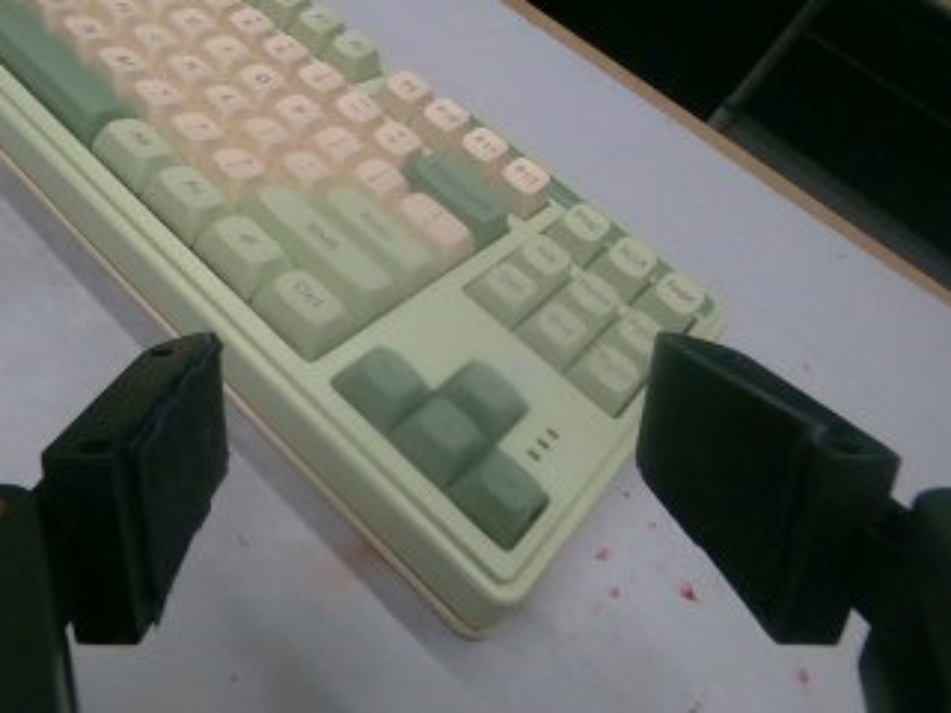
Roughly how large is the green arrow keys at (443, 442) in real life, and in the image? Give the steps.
True size ≈ 1.7 cm
Edge pixels: (413, 412), (465, 465)
Size in the image = √((465 − 413)² + (465 − 412)²) = 74 px
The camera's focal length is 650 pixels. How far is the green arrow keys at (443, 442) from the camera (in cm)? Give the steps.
Depth = focal length × true size / size in the image = 650 × 1.7 / 74 = 14.9 cm
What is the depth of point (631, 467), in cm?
20.6
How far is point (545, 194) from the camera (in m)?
0.227
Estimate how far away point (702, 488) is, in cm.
8.6
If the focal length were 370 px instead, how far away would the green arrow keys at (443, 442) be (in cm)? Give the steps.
Depth = focal length × true size / size in the image = 370 × 1.7 / 74 = 8.5 cm
